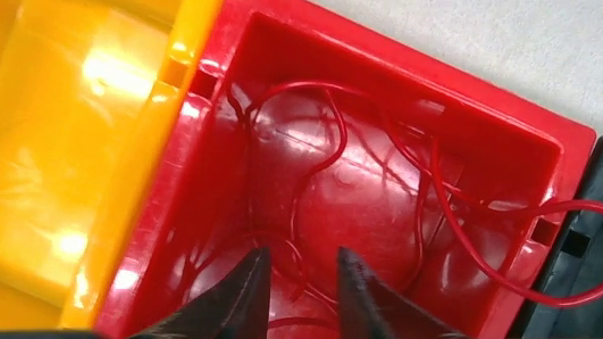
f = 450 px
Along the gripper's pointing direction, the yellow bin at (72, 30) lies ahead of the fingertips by 11.2 cm.
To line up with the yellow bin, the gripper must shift left.
